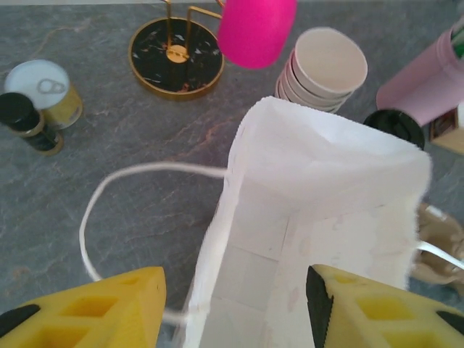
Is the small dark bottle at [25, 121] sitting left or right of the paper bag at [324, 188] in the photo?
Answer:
left
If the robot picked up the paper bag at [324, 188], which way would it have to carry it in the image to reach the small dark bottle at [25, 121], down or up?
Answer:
up
